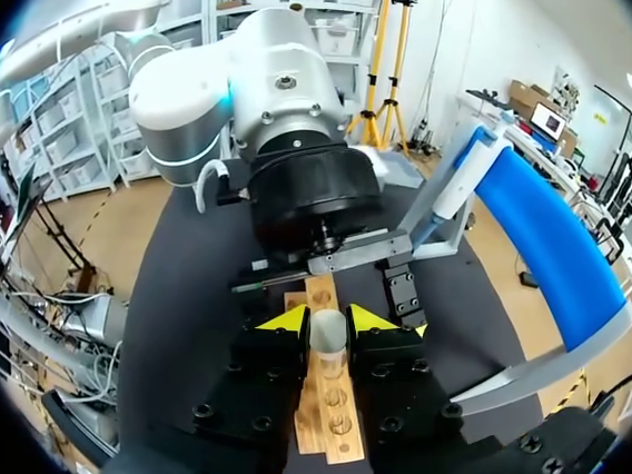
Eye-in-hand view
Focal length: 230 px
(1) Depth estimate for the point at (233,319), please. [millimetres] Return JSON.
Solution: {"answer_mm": 332}
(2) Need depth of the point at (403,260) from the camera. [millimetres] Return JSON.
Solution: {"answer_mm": 160}
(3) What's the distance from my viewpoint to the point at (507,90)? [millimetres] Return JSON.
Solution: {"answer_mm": 1784}
